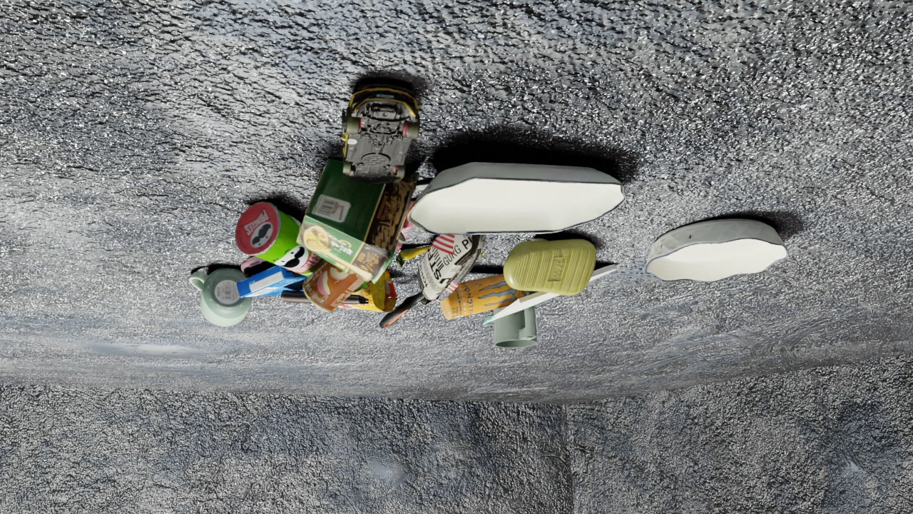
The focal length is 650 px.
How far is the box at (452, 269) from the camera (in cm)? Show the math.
Edges: (475, 234), (429, 301)
Actual span parallel to the image plane ≈ 11.7 cm
Span in the image = √((475 − 429)² + (301 − 234)²) = 81 px
Distance from the camera = focal length × actual span ÷ span in the image = 650 × 11.7 ÷ 81 = 93.9 cm
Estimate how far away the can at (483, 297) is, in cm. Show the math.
Edges: (441, 309), (524, 291)
Actual span parallel to the image plane ≈ 14.7 cm
Span in the image = √((524 − 441)² + (309 − 291)²) = 85 px
Distance from the camera = focal length × actual span ÷ span in the image = 650 × 14.7 ÷ 85 = 112.4 cm
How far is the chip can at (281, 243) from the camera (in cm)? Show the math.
Edges: (236, 227), (320, 258)
Actual span parallel to the image plane ≈ 12.7 cm
Span in the image = √((320 − 236)² + (258 − 227)²) = 90 px
Distance from the camera = focal length × actual span ÷ span in the image = 650 × 12.7 ÷ 90 = 91.7 cm
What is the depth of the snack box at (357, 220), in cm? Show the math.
Edges: (411, 174), (372, 280)
Actual span parallel to the image plane ≈ 13.0 cm
Span in the image = √((411 − 372)² + (280 − 174)²) = 113 px
Distance from the camera = focal length × actual span ÷ span in the image = 650 × 13.0 ÷ 113 = 74.8 cm
